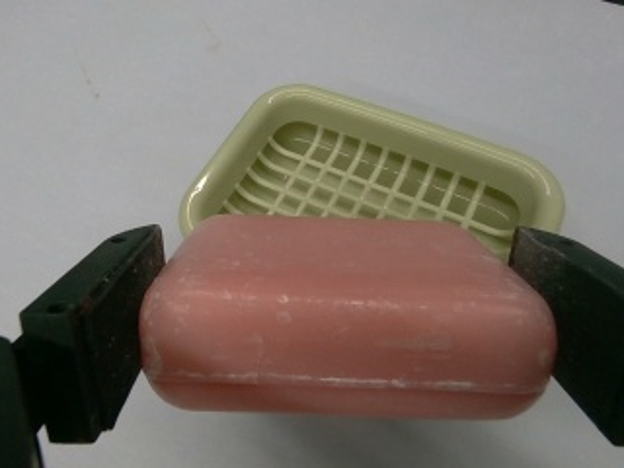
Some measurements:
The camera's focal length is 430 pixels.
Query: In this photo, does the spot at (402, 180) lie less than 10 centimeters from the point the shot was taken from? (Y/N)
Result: N
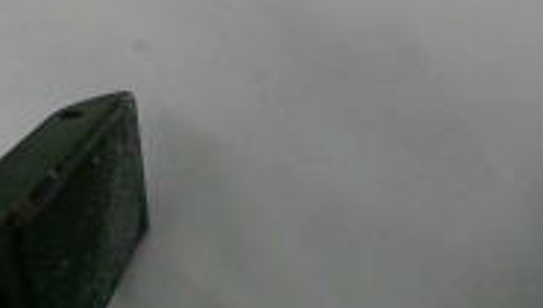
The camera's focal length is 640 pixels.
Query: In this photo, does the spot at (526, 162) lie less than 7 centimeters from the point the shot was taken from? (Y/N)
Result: N
